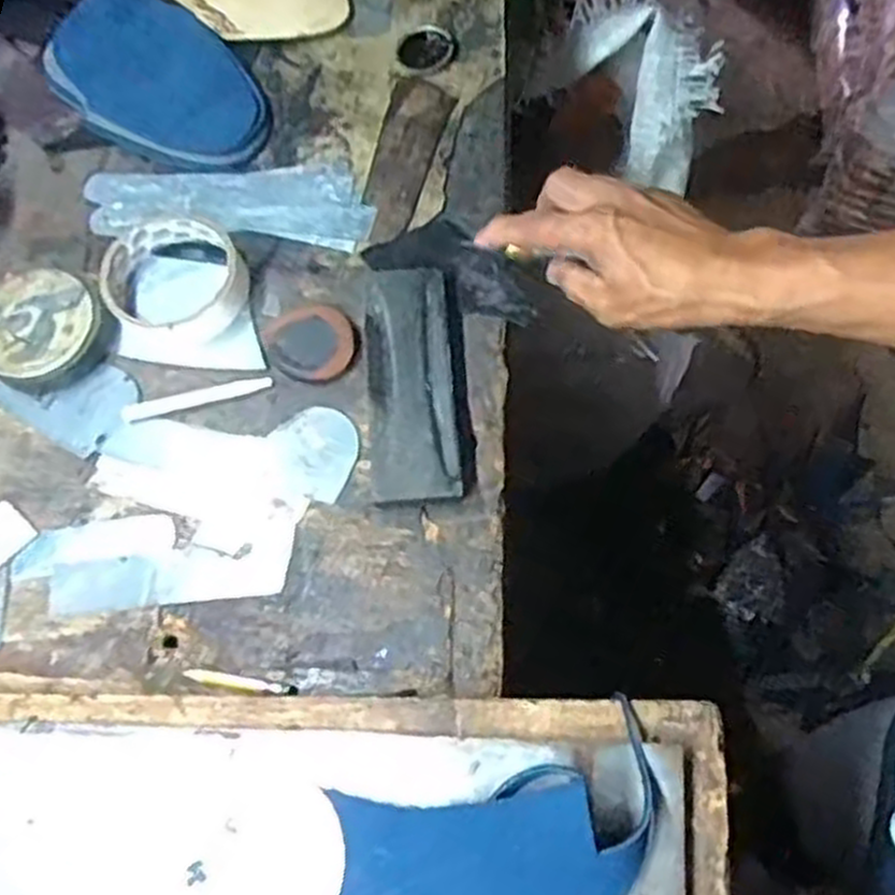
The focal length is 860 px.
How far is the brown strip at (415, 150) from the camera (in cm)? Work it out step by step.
Edge pixels: (429, 81), (369, 244)
True size ~ 12.2 cm
Size in the image = sqrt((429 - 369)**2 + (244 - 81)**2) = 174 px
Distance = focal length * true size / size in the image = 860 * 12.2 / 174 = 60.3 cm
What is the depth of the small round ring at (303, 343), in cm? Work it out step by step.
Edge pixels: (262, 343), (358, 343)
True size ~ 5.9 cm
Size in the image = 358 - 262 = 96 px
Distance = focal length * true size / size in the image = 860 * 5.9 / 96 = 52.9 cm
